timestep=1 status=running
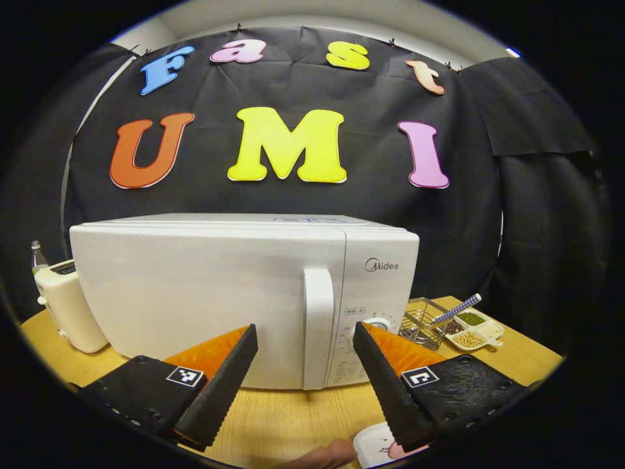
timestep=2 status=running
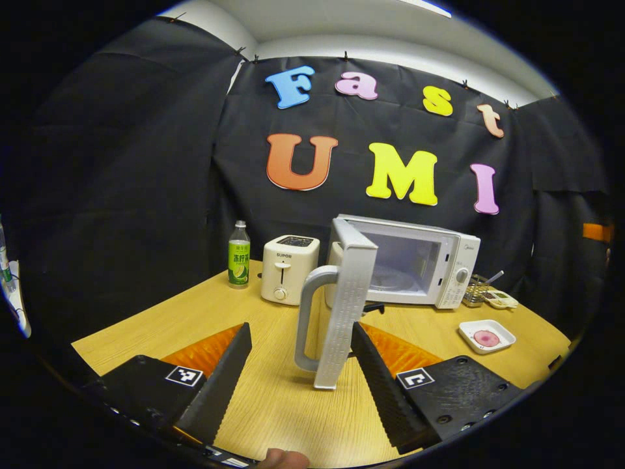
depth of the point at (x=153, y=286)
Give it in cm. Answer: 61.7
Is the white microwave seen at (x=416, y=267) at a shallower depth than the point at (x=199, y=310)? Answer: No
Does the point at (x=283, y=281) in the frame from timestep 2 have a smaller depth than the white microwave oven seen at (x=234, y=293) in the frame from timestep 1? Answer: No
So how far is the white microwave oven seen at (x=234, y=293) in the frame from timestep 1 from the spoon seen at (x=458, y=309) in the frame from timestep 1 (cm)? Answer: 28.9
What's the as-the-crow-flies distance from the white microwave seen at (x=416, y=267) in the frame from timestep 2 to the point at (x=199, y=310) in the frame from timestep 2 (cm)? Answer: 60.4
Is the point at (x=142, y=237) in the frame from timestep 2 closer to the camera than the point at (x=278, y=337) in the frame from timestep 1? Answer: No
